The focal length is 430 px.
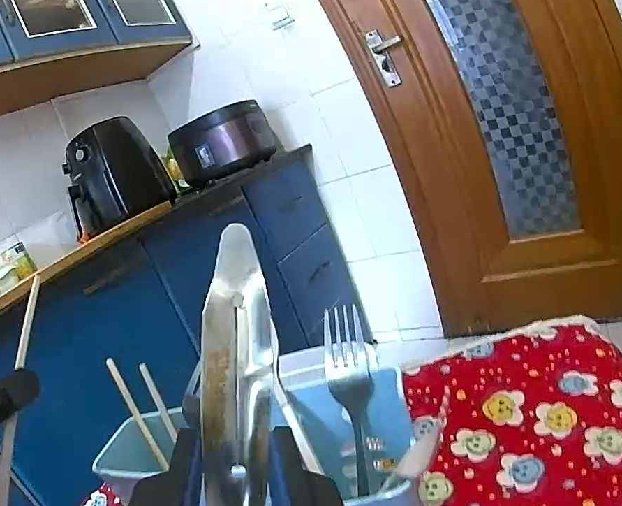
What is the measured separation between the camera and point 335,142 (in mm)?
1408

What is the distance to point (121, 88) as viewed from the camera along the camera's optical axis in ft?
4.797

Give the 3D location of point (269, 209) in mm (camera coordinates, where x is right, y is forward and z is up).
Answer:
(-117, 1220, 125)

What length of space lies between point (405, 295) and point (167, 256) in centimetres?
93.7

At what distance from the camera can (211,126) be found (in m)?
1.212

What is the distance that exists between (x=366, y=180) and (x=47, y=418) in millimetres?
1170

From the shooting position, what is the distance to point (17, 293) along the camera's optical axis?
1.814ft

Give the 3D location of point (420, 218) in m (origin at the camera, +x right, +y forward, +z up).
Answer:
(0.356, 1.363, 0.119)

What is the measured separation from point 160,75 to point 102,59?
423mm

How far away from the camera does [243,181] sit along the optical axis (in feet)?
3.699

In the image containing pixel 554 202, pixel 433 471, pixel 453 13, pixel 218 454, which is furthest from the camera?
pixel 554 202

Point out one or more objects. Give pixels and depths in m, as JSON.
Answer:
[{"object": "metal spoon", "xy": [238, 351], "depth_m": 0.124}, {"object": "fork", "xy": [347, 358], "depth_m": 0.232}, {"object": "holder", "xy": [126, 456], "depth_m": 0.247}]

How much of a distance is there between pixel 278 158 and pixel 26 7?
876 millimetres

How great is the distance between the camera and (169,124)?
1.629 meters

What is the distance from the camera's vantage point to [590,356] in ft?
1.096

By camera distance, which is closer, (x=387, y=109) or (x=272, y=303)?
(x=272, y=303)

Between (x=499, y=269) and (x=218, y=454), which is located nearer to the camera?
(x=218, y=454)

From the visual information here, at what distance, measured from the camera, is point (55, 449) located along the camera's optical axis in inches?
22.10
